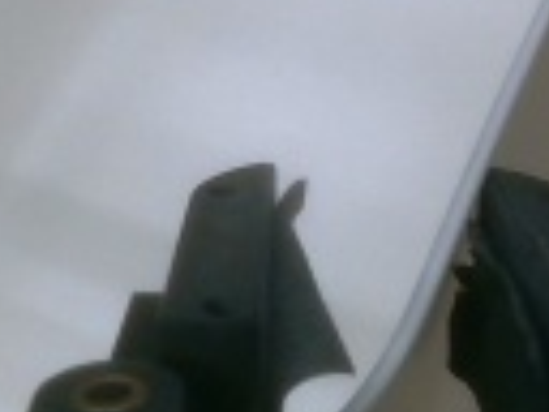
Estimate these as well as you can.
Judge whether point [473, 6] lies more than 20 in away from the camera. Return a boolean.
False
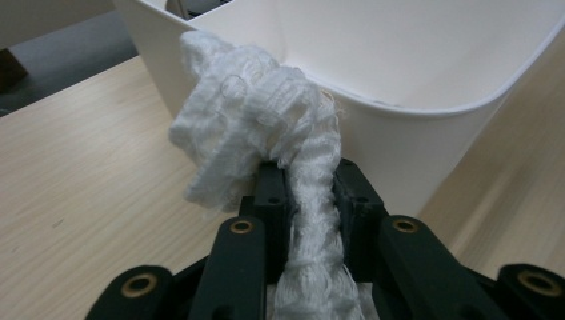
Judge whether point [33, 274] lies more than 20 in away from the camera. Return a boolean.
False
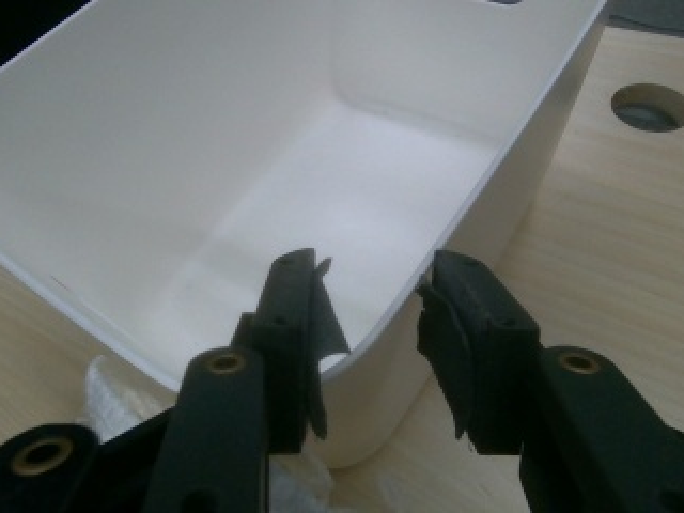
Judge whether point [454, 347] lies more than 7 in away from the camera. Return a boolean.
False
